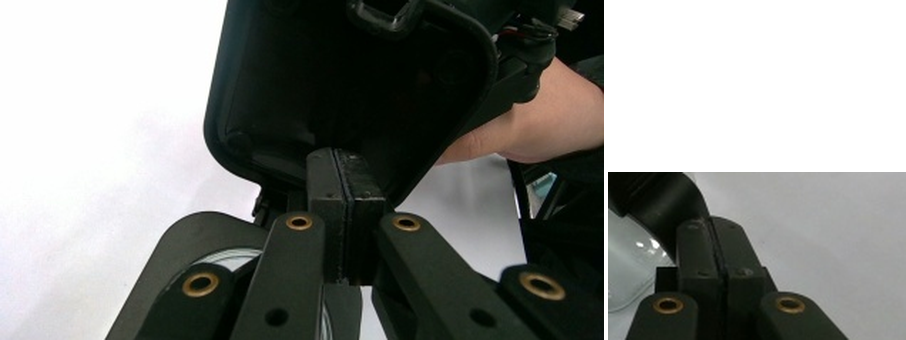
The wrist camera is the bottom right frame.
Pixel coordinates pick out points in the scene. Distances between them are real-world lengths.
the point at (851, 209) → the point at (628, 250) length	10.7 centimeters
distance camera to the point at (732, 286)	7.5 centimeters
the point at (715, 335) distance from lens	7.8 centimeters
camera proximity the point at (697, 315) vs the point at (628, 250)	the point at (697, 315)
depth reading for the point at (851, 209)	17.8 centimeters
